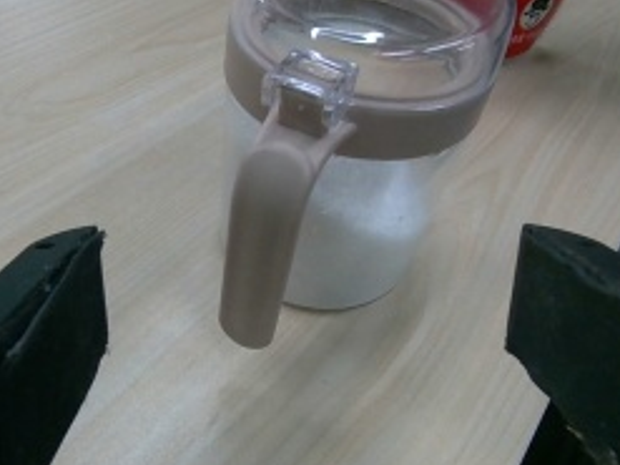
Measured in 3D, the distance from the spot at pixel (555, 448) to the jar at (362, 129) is 12.5 centimetres.
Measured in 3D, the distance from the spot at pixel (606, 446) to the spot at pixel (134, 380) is 14.0 centimetres.
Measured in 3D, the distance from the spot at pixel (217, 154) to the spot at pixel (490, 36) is 13.6 centimetres.
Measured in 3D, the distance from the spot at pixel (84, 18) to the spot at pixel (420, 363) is 27.9 centimetres.
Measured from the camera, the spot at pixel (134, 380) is 17.6 centimetres away.
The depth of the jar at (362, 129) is 13.8 centimetres.
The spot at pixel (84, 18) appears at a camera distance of 32.0 centimetres.
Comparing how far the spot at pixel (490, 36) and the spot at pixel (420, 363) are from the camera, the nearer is the spot at pixel (490, 36).
